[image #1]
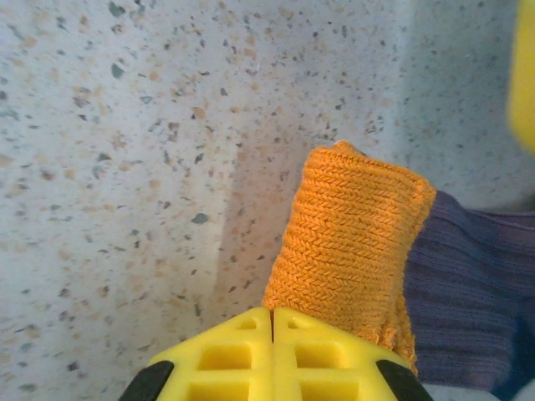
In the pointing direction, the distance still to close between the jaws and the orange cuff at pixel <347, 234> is 0.4 inches.
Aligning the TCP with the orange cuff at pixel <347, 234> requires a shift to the right.
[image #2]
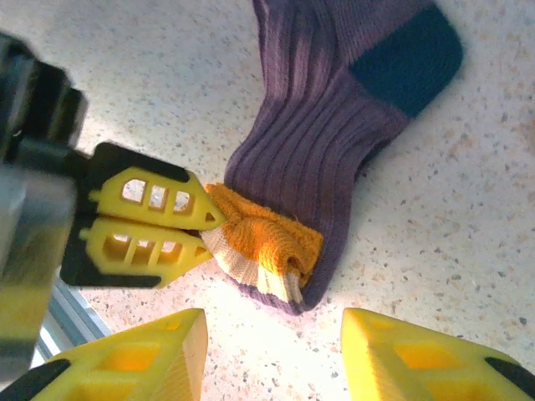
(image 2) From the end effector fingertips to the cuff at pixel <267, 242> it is 2.1 inches.
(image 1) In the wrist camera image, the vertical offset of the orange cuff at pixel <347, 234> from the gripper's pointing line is 1.0 inches up.
